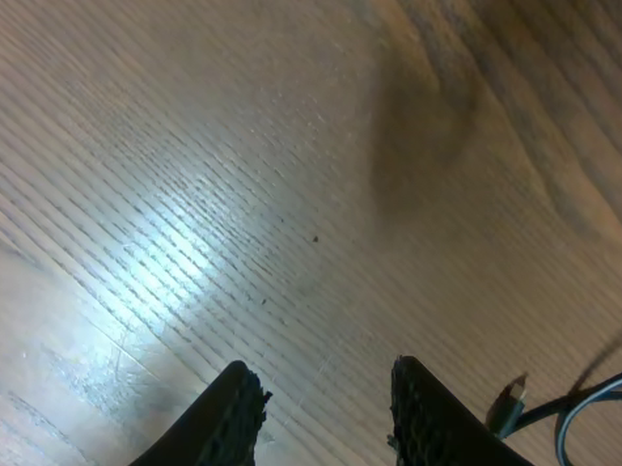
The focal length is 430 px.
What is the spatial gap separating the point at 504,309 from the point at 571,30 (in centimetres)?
12.7

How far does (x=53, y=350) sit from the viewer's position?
0.697ft

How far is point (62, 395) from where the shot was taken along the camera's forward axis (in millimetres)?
219

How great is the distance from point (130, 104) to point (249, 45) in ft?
0.187

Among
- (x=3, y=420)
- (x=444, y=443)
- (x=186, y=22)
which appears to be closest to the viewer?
(x=444, y=443)

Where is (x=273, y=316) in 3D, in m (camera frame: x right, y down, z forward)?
(-0.018, 0.040, 0.207)

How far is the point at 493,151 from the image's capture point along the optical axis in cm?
18.7

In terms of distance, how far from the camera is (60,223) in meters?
0.197

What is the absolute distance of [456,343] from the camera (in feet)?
0.690

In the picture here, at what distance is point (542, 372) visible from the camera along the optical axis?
0.214m

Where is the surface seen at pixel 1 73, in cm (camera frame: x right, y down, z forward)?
(-13.1, -6.7, 18.1)

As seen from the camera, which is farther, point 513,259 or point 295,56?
point 513,259

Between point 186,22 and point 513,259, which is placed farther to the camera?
point 513,259

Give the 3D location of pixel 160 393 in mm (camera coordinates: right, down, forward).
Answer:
(-77, 82, 218)

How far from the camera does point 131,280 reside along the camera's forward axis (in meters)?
0.203

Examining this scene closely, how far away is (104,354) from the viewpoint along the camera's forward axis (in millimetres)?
213

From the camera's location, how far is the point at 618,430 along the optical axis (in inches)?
8.74

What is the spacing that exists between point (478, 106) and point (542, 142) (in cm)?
3.4

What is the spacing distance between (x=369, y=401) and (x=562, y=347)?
101 millimetres

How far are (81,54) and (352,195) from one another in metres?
0.130

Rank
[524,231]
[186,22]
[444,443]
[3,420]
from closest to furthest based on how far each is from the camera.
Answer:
[444,443] < [186,22] < [524,231] < [3,420]

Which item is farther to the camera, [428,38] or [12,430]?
[12,430]

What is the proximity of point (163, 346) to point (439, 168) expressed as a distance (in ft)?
0.517
